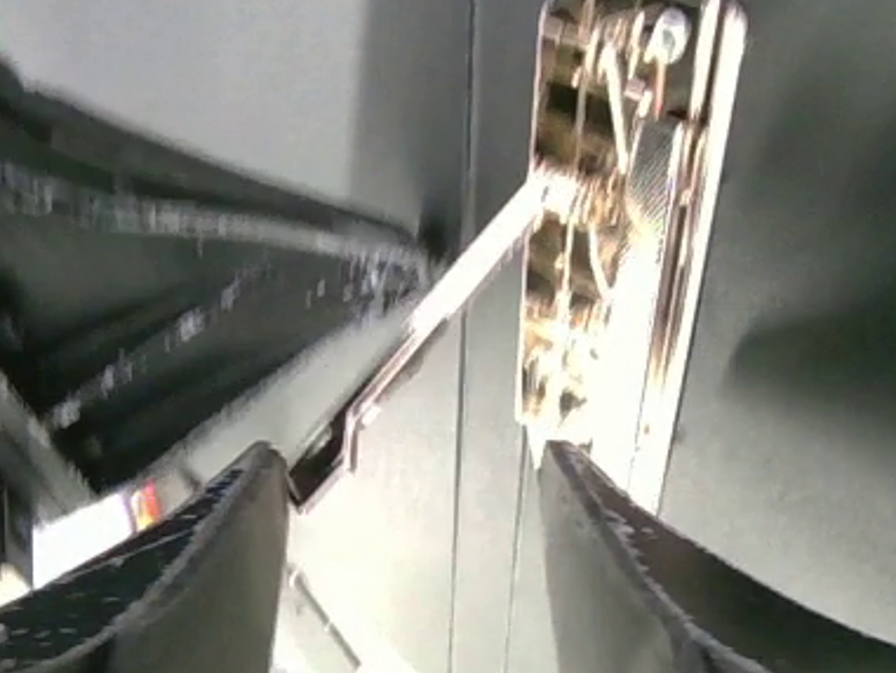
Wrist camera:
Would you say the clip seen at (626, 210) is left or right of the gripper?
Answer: right
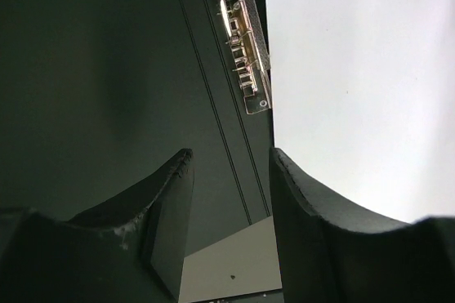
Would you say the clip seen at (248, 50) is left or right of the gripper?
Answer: right
